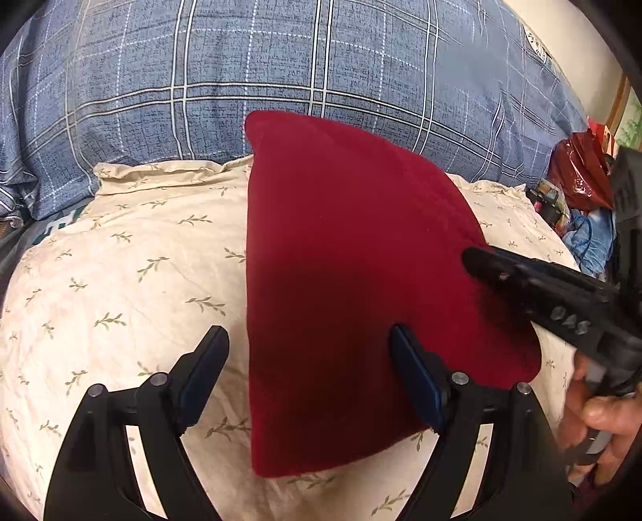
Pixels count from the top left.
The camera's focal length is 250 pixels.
Which is further off, the red garment at x=341, y=281 or the blue plaid bedding at x=281, y=52?

The blue plaid bedding is deeper.

Which is further off, the spot at x=261, y=77 or the bare cream pillow at x=120, y=289?

The spot at x=261, y=77 is deeper.

Which is further off, the spot at x=219, y=416 or the spot at x=166, y=191?

The spot at x=166, y=191 is deeper.

Which is further off, the spot at x=170, y=194 or the spot at x=462, y=85?

The spot at x=462, y=85 is deeper.

Let me check the distance from the blue plaid bedding at x=281, y=52 to the red garment at x=341, y=281. I need it in cm. No need to be exact.

Looks like 25 cm.

